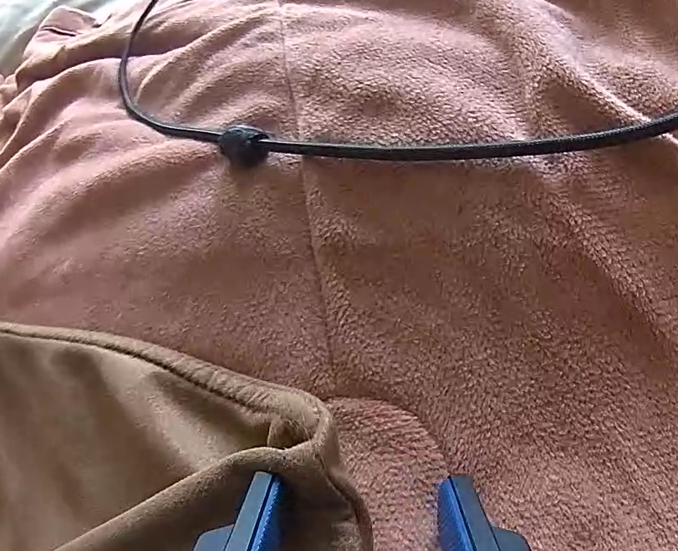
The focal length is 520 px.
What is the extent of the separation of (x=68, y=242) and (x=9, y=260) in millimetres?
36

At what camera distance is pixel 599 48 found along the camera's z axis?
152 millimetres

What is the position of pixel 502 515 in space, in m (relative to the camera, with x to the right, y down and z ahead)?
(0.039, 0.056, 0.114)

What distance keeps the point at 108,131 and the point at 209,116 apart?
59 millimetres

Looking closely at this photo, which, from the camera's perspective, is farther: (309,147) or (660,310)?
(309,147)

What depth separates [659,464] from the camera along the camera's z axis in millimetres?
107

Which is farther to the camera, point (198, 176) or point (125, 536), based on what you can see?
point (198, 176)

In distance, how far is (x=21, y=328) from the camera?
18.3 cm

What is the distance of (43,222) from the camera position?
0.21m

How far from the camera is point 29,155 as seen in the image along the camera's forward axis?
24.1cm

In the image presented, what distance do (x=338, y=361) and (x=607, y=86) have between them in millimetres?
115

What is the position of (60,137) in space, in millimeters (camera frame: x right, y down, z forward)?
(-139, -74, 239)

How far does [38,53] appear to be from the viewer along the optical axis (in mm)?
352

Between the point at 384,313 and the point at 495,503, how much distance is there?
2.22 inches

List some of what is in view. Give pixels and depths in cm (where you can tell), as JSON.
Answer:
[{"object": "black cable", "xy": [451, 150]}, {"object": "pink blanket", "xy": [618, 338], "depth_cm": 12.1}]

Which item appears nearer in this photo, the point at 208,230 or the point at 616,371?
the point at 616,371

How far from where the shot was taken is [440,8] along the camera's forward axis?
189 mm

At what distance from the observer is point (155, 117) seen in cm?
22.3
